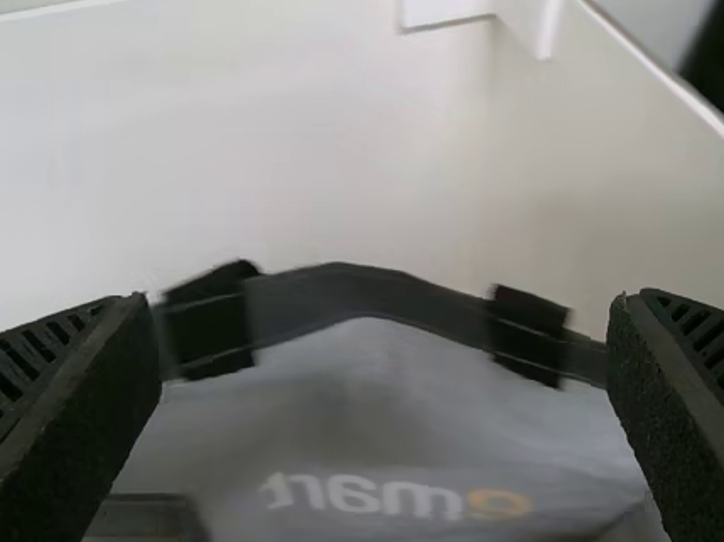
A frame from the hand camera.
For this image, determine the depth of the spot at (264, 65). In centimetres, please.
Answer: Around 42.7 centimetres
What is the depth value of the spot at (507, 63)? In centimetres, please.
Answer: Around 44.7 centimetres
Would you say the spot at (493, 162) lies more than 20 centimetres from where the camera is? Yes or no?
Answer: Yes
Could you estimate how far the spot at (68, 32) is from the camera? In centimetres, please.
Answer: Around 37.9 centimetres
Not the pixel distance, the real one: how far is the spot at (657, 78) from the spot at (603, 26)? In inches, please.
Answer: Around 2.0 inches
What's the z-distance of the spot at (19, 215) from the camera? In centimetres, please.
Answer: Around 45.5 centimetres
